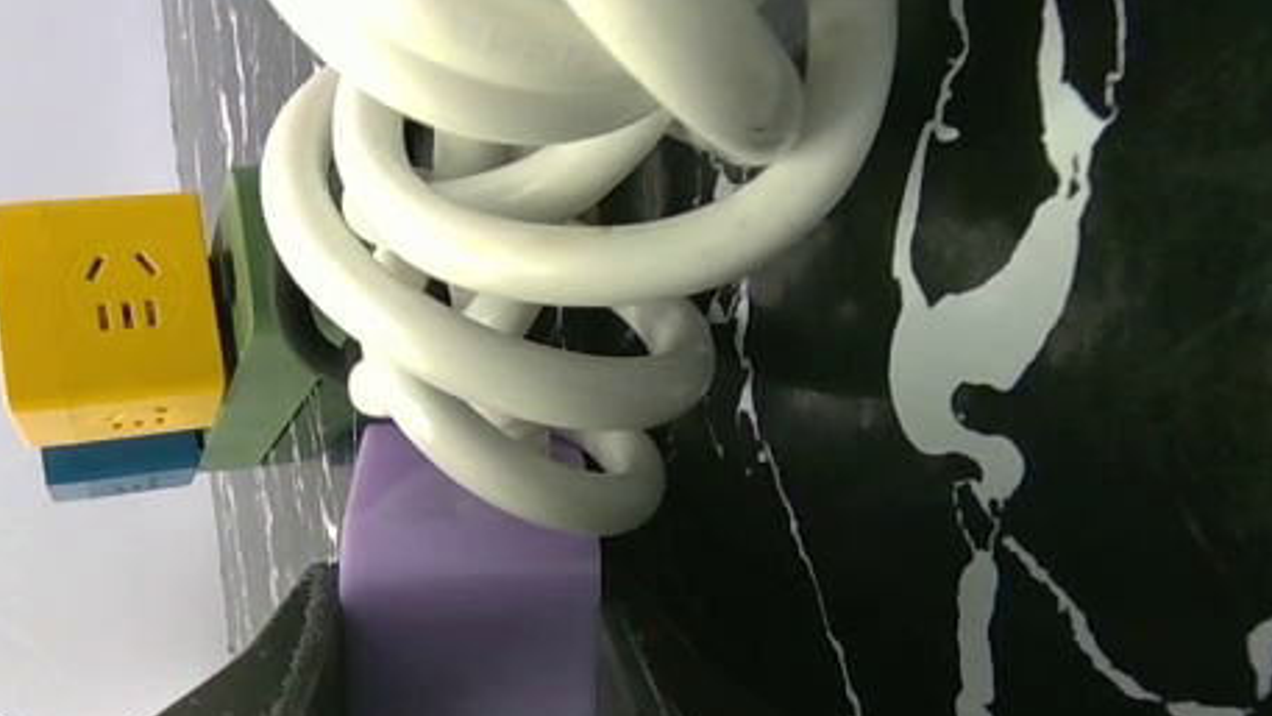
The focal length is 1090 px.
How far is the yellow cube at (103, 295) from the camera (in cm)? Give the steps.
True size ≈ 7.0 cm
Opposite edges: (93, 198), (119, 436)
Size in pixels = √((119 − 93)² + (436 − 198)²) = 239 px
Depth = focal length × true size / size in pixels = 1090 × 7.0 / 239 = 31.9 cm
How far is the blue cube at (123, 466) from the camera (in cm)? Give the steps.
True size ≈ 5.7 cm
Opposite edges: (47, 476), (199, 457)
Size in pixels = √((199 − 47)² + (476 − 457)²) = 153 px
Depth = focal length × true size / size in pixels = 1090 × 5.7 / 153 = 40.6 cm
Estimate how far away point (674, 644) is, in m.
0.113
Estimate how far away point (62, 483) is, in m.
0.416
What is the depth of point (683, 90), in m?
0.076
